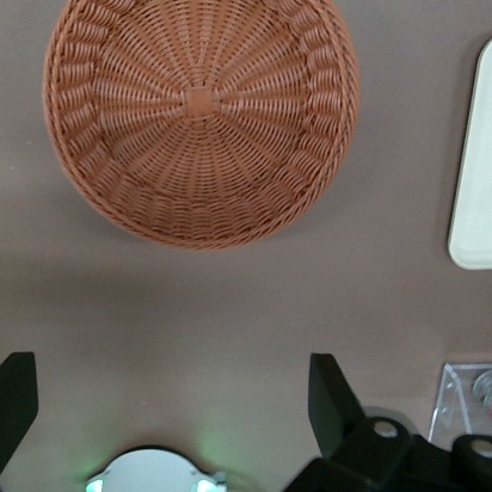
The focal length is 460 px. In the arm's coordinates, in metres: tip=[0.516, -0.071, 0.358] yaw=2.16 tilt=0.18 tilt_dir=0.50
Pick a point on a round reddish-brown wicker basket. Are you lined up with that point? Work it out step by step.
Round reddish-brown wicker basket: at (201, 80)
Going straight down, the gripper lands at: (202, 150)
Gap right in the picture ≈ 0.000 m
Gap up in the picture ≈ 0.071 m
Picture right, in the arm's axes = (cos(yaw), sin(yaw)) = (cos(2.16), sin(2.16)) = (-0.556, 0.831)
Picture up, in the arm's axes = (-sin(yaw), cos(yaw)) = (-0.831, -0.556)
Move = gap right × picture right + gap up × picture up = 0.000 × (-0.556, 0.831) + 0.071 × (-0.831, -0.556) = (-0.059, -0.039) m
Target = tip + move = (0.516, -0.071) + (-0.059, -0.039) = (0.457, -0.110) m
Length of the move = √((-0.059)² + (-0.039)²) = 0.071 m
Lined up (within 0.02 m)? 0.071 ≥ 0.02, so no
